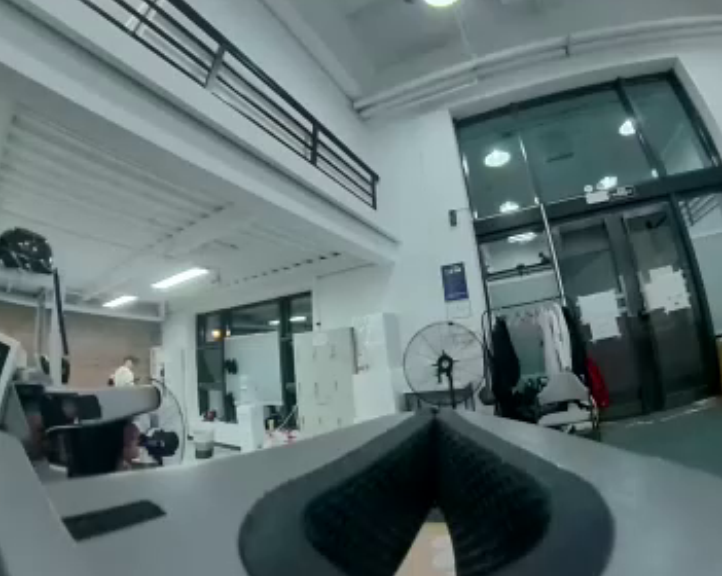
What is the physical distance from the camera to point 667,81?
2.581 metres

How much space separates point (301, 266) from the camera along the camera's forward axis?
487.5 cm

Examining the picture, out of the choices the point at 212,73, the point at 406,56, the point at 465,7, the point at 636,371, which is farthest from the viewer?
the point at 406,56

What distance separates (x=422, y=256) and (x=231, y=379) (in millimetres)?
4288

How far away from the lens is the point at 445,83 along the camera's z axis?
148.88 inches

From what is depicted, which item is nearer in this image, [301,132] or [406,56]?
[301,132]

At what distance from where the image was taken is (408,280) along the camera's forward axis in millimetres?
3955

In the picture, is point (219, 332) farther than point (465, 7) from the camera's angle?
Yes

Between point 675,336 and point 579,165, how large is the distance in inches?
100.00

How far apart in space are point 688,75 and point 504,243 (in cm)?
370.9

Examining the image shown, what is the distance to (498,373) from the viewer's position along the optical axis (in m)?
3.113

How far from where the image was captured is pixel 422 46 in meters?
4.094

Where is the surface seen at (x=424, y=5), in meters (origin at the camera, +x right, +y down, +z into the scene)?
(0.699, -4.017, 3.369)

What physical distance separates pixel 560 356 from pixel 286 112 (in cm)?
366.9

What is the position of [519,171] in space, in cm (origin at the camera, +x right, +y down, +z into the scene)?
(213.5, -160.3, 371.7)

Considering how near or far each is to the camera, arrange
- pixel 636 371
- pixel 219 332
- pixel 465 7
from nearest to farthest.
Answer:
1. pixel 636 371
2. pixel 465 7
3. pixel 219 332

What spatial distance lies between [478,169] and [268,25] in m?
3.311

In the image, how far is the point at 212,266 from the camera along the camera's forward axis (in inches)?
182.24

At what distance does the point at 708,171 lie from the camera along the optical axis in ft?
7.308

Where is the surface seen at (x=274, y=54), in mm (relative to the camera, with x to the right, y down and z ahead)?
(-1095, -2567, 3020)

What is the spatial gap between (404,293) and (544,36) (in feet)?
14.362

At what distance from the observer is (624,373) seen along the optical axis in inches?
108.19

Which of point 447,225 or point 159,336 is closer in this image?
point 447,225
